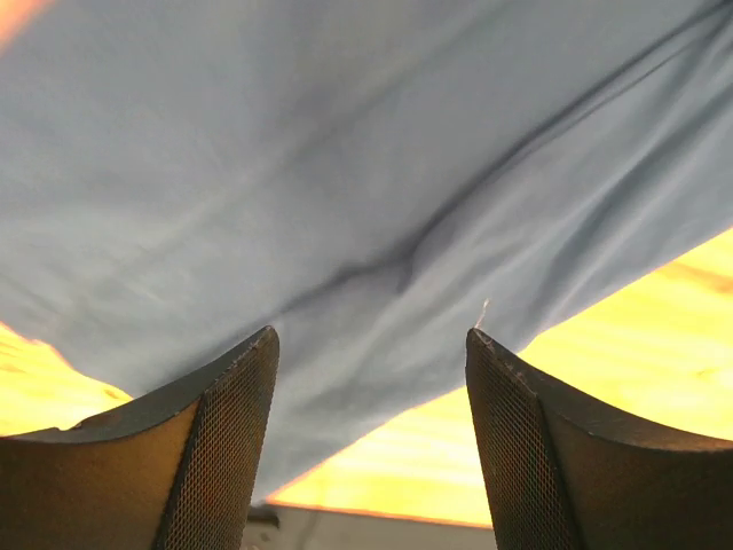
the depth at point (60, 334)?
Estimated at 23.8cm.
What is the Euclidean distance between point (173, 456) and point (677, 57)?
That's roughly 23.8cm.
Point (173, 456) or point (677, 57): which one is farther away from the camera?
Point (677, 57) is farther.
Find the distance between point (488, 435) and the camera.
The depth is 11.8cm.
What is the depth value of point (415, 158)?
I'd say 21.1cm.
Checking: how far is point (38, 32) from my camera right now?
Around 16.8cm.
